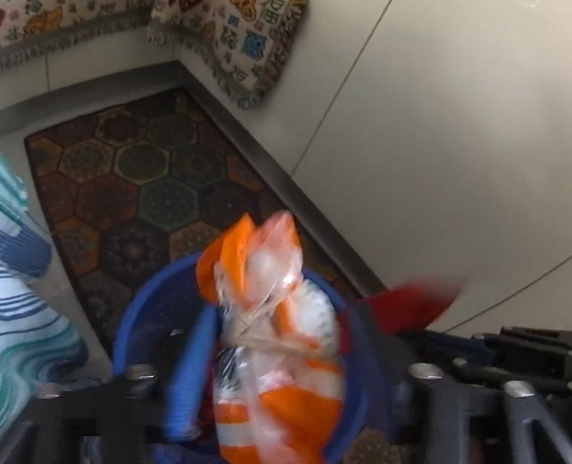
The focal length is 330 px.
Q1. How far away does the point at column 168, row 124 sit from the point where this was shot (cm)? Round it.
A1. 76 centimetres.

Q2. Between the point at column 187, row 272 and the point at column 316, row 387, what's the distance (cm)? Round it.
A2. 25 centimetres.

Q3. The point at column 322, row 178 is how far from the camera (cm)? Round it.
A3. 59 centimetres.

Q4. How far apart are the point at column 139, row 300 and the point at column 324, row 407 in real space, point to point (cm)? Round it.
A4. 23 centimetres.

